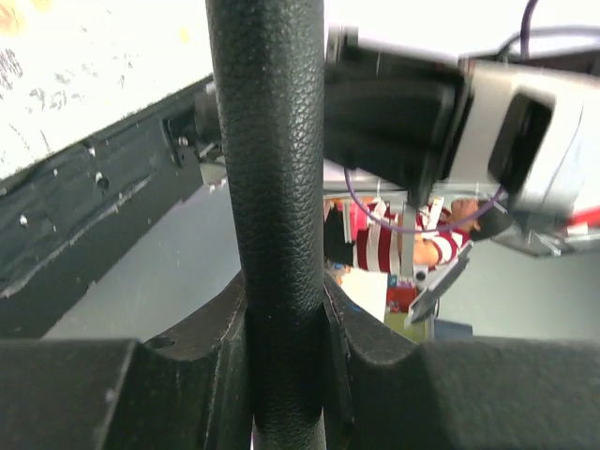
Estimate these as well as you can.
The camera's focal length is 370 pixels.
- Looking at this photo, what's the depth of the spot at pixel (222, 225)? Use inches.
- 25.2 inches.
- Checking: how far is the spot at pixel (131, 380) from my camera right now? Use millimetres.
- 37 millimetres.
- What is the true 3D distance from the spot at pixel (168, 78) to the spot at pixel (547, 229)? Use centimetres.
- 46.9 centimetres.
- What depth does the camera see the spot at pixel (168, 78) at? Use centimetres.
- 48.1 centimetres.
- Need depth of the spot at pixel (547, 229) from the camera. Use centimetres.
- 15.2 centimetres.
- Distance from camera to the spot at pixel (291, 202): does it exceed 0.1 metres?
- No.
